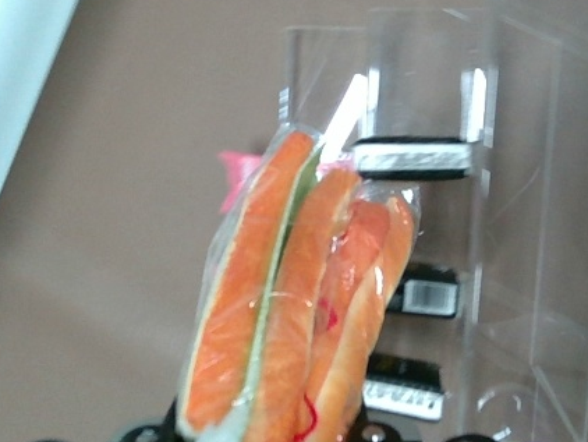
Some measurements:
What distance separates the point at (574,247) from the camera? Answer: Seen from the camera, the point at (574,247) lies at a depth of 46.2 centimetres.
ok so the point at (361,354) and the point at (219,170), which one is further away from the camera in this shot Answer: For the point at (361,354) versus the point at (219,170), the deeper object is the point at (219,170).
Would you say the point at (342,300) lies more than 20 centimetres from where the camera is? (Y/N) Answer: N
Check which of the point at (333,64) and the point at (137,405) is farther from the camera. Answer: Of the point at (333,64) and the point at (137,405), the one farther from the camera is the point at (137,405).
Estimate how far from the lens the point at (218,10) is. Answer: The point at (218,10) sits 51.4 centimetres from the camera.
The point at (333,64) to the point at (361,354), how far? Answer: A straight line from the point at (333,64) to the point at (361,354) would be 40.8 centimetres long.
